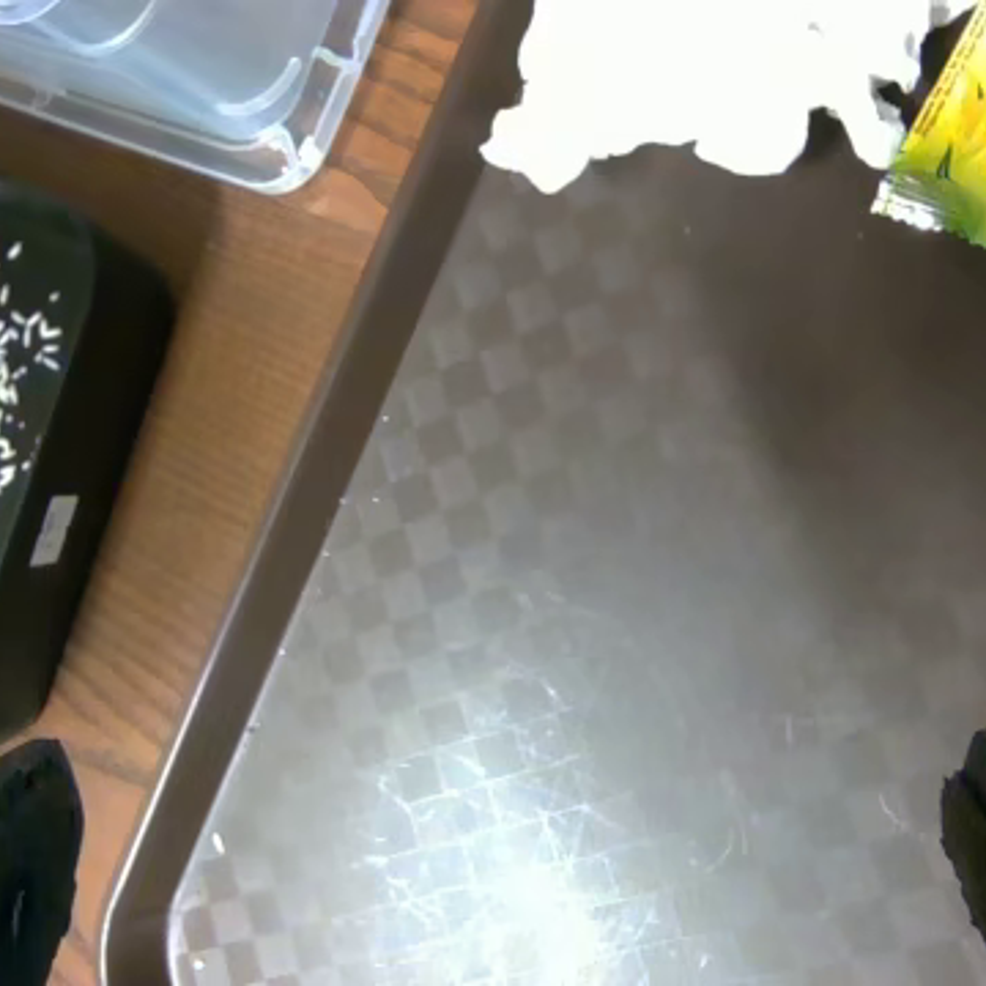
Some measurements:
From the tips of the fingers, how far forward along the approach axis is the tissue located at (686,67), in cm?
15.8 centimetres.

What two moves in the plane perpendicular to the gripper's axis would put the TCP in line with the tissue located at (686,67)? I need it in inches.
Right by 1.7 inches, up by 3.0 inches.

